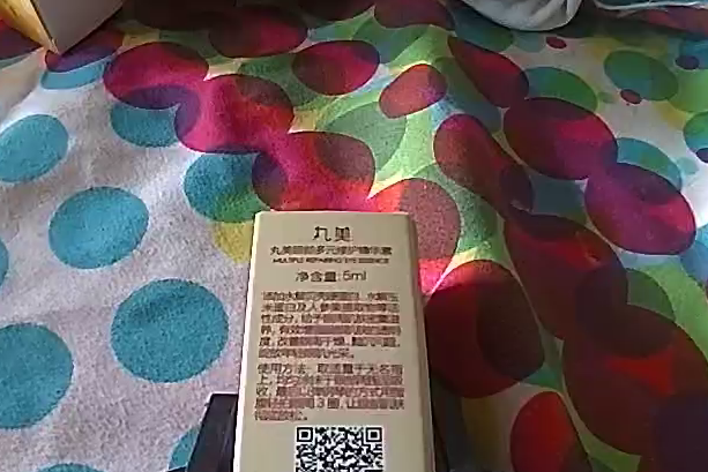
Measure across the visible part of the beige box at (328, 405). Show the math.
Real size ~ 2.9 cm
Opposite edges: (239, 405), (429, 405)
Apparent size = 429 - 239 = 190 px
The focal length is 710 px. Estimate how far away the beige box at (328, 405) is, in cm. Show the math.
Depth = focal length * real size / apparent size = 710 * 2.9 / 190 = 10.8 cm
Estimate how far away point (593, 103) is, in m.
0.198
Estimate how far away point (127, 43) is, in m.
0.205
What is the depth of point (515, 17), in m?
0.215
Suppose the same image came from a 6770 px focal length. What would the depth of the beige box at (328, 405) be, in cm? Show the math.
Depth = focal length * real size / apparent size = 6770 * 2.9 / 190 = 103.3 cm
